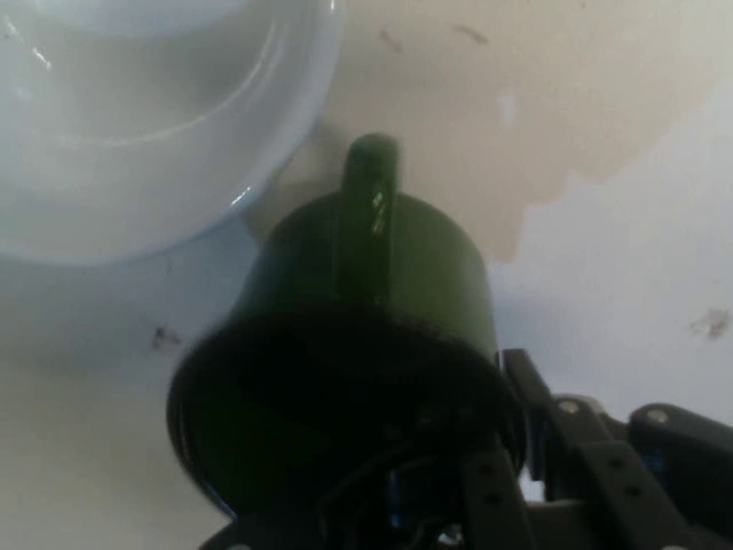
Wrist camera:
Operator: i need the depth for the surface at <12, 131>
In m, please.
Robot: 0.219 m.
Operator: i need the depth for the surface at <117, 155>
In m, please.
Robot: 0.227 m.
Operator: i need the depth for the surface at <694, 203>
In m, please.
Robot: 0.225 m.
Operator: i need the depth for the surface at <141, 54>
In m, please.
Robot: 0.225 m.
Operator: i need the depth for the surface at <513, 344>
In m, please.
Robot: 0.246 m.
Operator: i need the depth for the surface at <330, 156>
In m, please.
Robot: 0.232 m.
